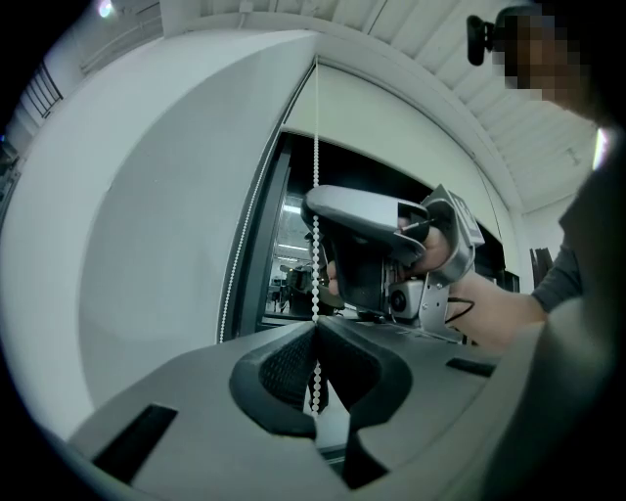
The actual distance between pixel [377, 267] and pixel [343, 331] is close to 0.082 m.
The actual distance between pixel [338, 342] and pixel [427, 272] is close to 0.094 m.
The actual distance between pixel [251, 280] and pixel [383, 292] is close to 0.249 m.
